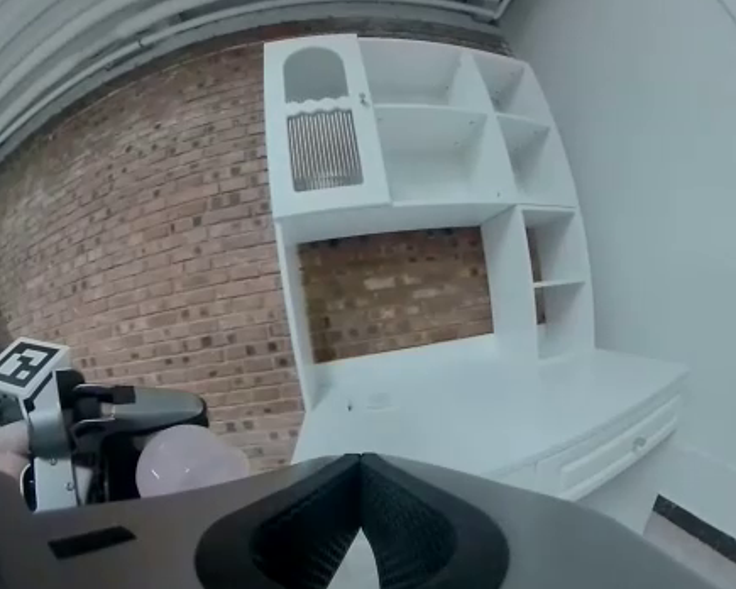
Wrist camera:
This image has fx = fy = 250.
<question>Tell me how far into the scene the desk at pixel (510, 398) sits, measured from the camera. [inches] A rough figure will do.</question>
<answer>It's about 20 in away.</answer>
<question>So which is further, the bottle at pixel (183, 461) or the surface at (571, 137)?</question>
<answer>My answer is the surface at (571, 137).</answer>
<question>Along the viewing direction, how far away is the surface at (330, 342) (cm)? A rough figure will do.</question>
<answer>It's about 93 cm away.</answer>
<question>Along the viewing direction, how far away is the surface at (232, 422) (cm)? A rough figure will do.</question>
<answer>Around 87 cm.</answer>
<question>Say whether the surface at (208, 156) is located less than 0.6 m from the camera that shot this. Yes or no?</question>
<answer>No</answer>
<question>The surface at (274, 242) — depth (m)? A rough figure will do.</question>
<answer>Around 0.93 m.</answer>
